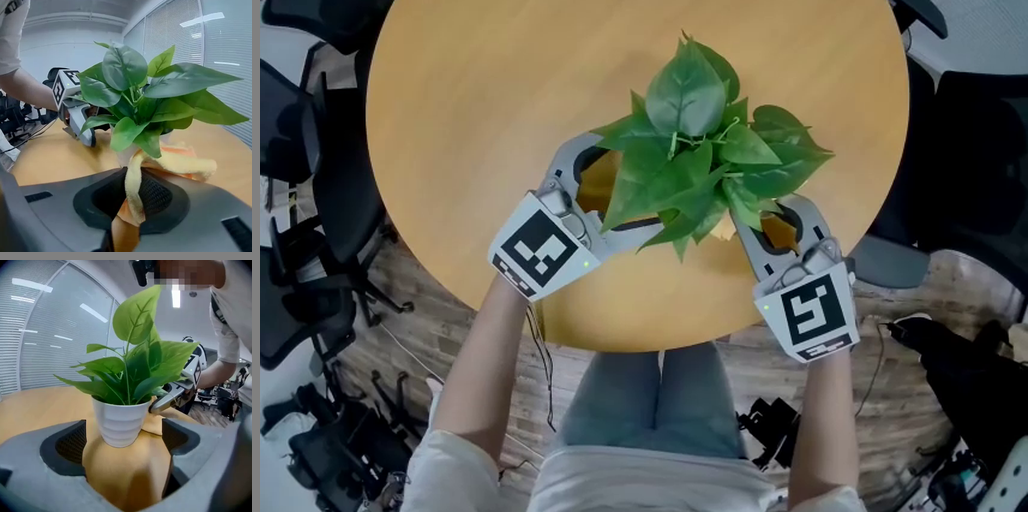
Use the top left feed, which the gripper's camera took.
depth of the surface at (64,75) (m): 0.158
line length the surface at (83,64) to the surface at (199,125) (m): 2.732
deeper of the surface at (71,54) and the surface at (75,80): surface at (71,54)
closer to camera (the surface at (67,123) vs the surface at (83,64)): surface at (67,123)
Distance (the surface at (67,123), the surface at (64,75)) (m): 0.109
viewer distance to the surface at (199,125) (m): 0.414
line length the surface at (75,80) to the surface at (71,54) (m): 2.740
